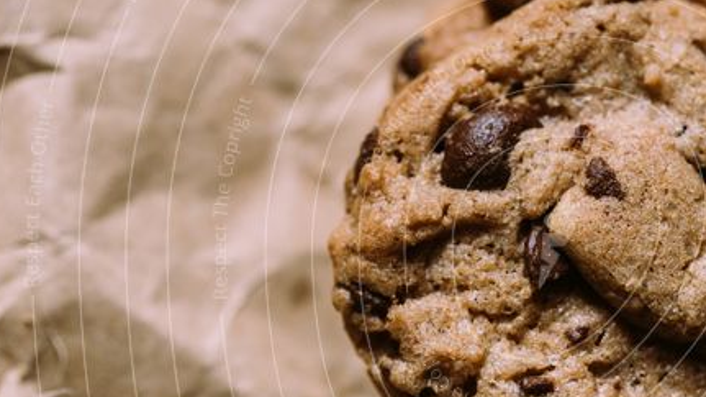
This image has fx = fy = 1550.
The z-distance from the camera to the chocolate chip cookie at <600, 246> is 0.179 m.
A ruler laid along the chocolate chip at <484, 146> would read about 0.013 m.
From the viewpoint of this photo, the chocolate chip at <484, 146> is 0.180 m away.
